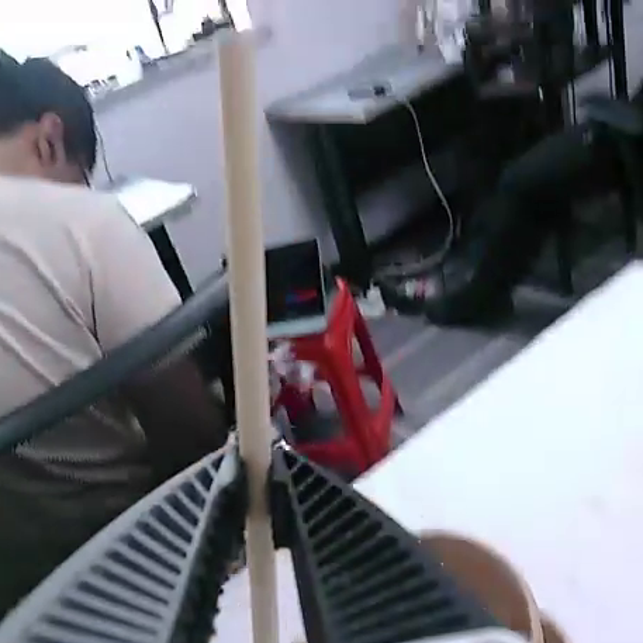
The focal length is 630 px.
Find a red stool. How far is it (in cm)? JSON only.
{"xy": [365, 442], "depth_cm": 154.0}
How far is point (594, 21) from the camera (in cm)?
175.7
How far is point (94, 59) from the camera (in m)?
1.955
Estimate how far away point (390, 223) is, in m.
2.473
